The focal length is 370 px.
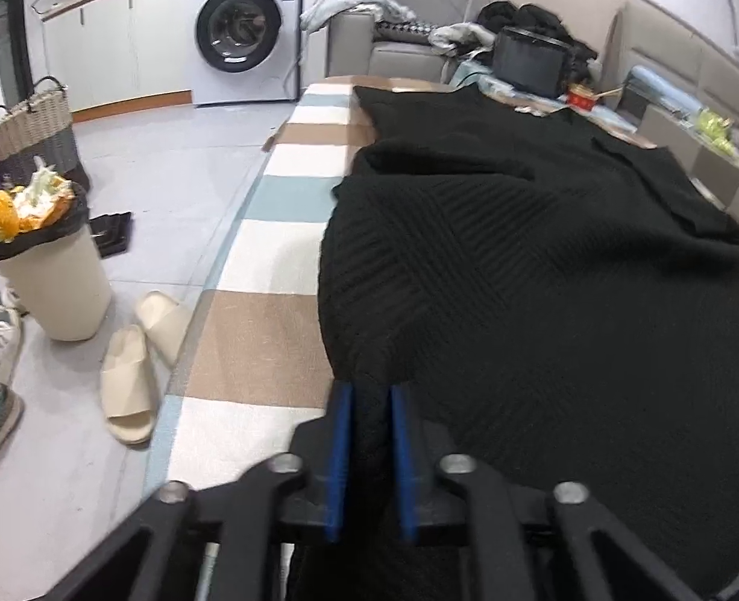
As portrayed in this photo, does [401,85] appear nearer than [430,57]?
Yes

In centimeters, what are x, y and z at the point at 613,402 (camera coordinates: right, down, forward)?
(13.8, 5.8, 17.1)

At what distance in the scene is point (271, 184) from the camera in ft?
1.07

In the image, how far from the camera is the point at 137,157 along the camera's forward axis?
161.8 cm

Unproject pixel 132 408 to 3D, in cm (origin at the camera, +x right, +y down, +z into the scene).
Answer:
(-51.4, 23.4, 66.3)

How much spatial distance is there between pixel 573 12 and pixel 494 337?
328.2cm

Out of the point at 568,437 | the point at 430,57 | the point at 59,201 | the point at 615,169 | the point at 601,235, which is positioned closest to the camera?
the point at 568,437

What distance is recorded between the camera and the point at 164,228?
1.19 m

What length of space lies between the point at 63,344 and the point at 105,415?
34.1 centimetres

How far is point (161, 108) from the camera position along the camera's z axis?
7.157 ft

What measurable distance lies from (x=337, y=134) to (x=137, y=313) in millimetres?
768

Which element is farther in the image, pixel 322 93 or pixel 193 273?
pixel 193 273

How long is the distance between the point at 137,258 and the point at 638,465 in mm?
1322

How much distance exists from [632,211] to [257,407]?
0.40 meters

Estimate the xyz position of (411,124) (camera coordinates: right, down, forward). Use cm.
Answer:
(5.3, -22.3, 43.2)

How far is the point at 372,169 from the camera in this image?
30.9 centimetres

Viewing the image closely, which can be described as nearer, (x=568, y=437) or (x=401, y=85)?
(x=568, y=437)

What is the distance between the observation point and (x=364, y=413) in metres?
0.12

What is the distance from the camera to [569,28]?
80.53 inches

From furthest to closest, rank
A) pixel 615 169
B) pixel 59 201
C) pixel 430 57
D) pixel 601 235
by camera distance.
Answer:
1. pixel 430 57
2. pixel 59 201
3. pixel 615 169
4. pixel 601 235

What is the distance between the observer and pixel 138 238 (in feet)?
3.73

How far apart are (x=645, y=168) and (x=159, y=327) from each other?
107.5 cm

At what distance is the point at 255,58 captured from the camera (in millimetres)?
1784
